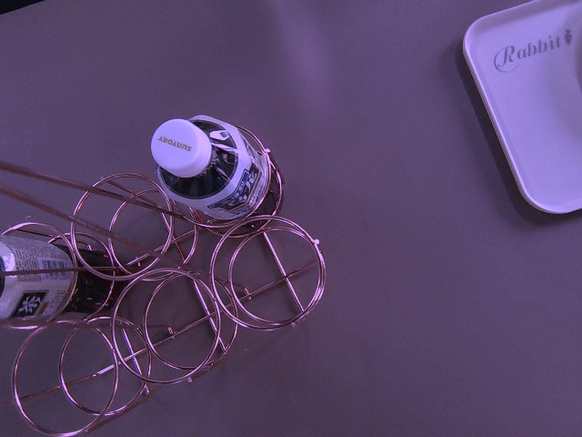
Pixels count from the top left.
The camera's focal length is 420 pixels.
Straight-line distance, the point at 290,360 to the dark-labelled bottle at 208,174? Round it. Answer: 23 centimetres
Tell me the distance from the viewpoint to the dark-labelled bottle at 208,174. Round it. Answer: 26 centimetres
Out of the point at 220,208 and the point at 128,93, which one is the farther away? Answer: The point at 128,93
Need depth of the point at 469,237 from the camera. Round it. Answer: 42 centimetres
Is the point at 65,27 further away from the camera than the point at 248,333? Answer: Yep
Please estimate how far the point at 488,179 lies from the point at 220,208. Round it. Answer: 29 centimetres
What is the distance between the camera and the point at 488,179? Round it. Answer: 43 centimetres
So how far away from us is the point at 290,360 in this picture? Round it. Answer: 42 centimetres
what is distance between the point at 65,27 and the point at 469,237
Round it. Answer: 52 centimetres
